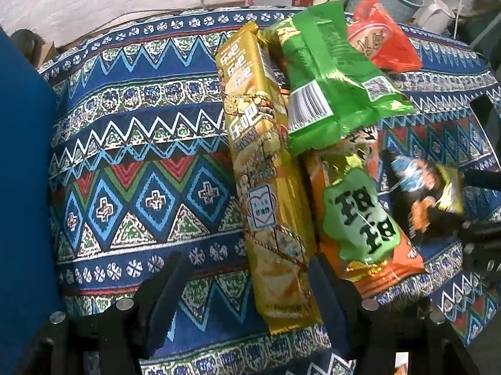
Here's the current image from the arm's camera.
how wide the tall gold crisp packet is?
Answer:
About 4.0 cm.
